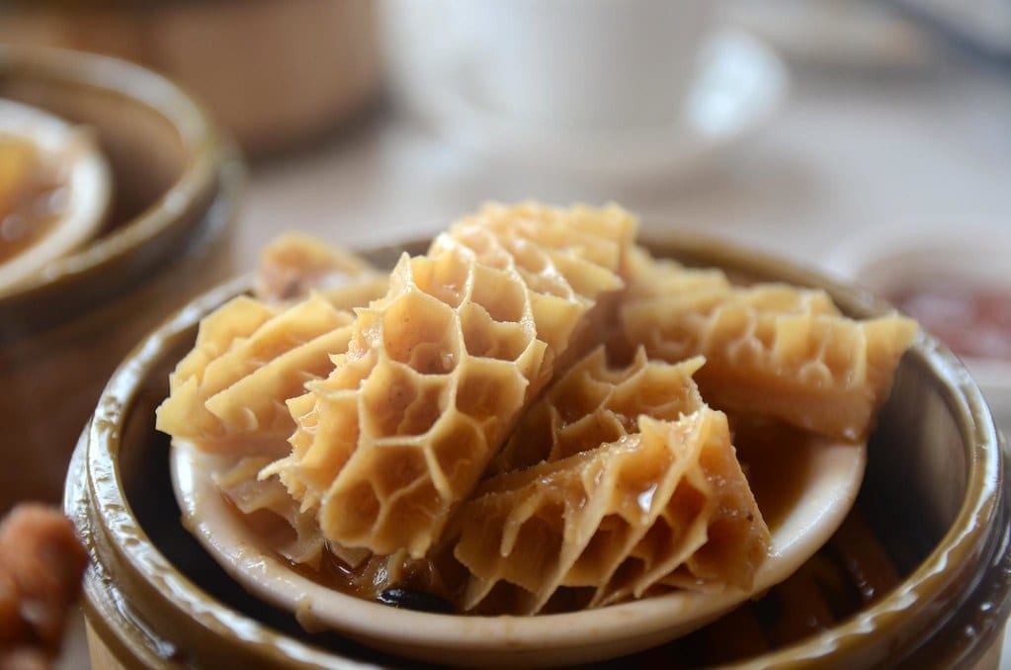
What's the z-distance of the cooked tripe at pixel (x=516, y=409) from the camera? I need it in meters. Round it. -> 0.22 meters
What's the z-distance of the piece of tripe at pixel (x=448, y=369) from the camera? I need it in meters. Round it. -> 0.23 meters
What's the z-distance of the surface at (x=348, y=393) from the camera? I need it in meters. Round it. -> 0.22 meters
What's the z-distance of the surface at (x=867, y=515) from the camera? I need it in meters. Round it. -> 0.26 meters
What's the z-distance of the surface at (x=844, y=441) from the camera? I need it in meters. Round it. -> 0.25 meters
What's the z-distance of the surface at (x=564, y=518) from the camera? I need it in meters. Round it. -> 0.22 meters
